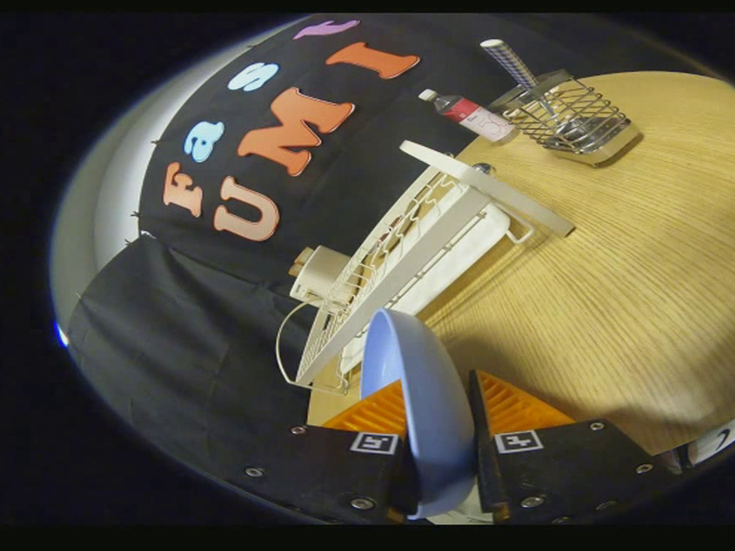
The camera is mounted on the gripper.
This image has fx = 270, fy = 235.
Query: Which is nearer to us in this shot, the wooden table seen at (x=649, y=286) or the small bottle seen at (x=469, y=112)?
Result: the wooden table
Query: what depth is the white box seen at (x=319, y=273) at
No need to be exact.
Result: about 69 cm
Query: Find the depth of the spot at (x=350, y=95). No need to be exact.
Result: about 61 cm
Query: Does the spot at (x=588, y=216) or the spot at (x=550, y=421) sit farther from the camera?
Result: the spot at (x=588, y=216)
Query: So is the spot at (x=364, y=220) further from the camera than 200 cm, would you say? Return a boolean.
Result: false
